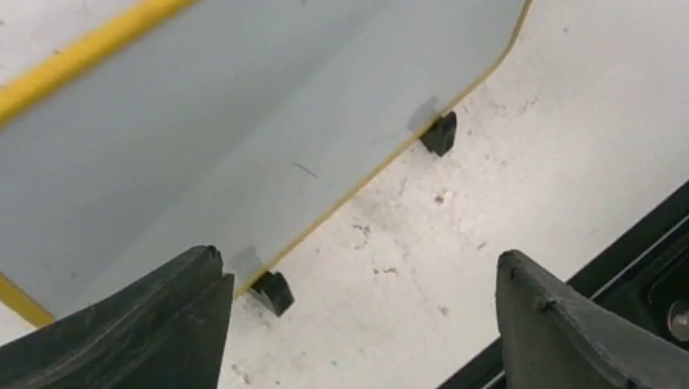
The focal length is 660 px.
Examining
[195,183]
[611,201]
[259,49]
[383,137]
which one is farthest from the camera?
[611,201]

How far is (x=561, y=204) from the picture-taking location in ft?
1.498

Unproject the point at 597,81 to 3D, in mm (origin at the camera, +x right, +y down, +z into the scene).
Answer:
(189, -84, 481)

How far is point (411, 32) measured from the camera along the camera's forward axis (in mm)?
286

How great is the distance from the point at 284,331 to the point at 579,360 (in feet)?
0.992

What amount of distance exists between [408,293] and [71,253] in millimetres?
237

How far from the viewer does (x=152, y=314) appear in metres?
0.104

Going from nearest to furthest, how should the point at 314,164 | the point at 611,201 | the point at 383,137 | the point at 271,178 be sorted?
the point at 271,178 < the point at 314,164 < the point at 383,137 < the point at 611,201

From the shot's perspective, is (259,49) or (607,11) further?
(607,11)

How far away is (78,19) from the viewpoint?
0.353 metres

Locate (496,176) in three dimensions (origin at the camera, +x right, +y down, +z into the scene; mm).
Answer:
(102, -12, 439)

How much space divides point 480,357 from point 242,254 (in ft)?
0.613

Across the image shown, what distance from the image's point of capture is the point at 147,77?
0.586 feet

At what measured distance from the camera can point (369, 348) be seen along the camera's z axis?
1.288 ft

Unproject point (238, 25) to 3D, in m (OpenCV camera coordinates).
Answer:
(-0.030, -0.049, 0.192)

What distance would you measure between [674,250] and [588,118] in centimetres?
12.2

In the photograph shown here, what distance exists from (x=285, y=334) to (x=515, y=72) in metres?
0.236

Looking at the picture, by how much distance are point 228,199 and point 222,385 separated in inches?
5.49

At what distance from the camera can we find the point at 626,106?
48.9 cm

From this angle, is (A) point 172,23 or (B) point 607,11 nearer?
(A) point 172,23

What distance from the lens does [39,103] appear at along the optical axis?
0.513 feet

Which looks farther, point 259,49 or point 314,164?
point 314,164

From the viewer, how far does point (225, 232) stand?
0.283 metres
